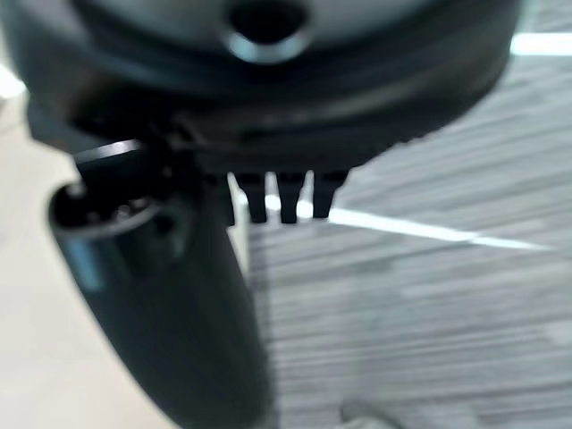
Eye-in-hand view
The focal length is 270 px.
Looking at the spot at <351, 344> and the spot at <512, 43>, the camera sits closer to the spot at <512, 43>.
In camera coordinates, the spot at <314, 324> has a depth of 64.3 centimetres.
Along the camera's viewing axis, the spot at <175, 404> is 8.4 centimetres out.
